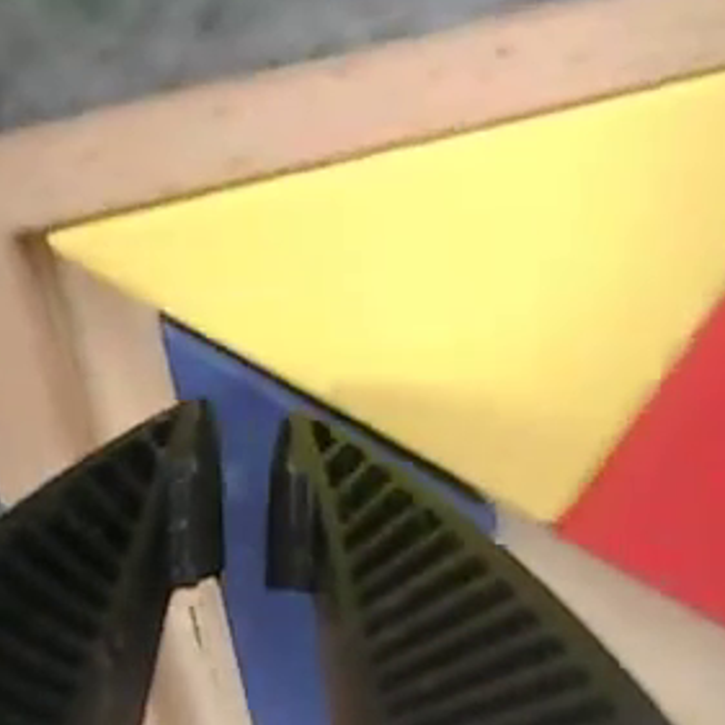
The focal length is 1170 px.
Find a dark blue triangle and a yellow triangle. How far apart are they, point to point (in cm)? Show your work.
Dark blue triangle: at (274, 628), depth ≈ 15.2 cm
Yellow triangle: at (486, 292), depth ≈ 14.1 cm
Gap across the image ≈ 5.1 cm
Depth gap = 15.2 - 14.1 = 1.1 cm
Distance = √(gap across the image² + depth gap²) = √(5.1² + 1.1²) = 5.2 cm
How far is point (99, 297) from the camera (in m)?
0.142
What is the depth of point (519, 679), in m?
0.089
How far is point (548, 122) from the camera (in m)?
0.138
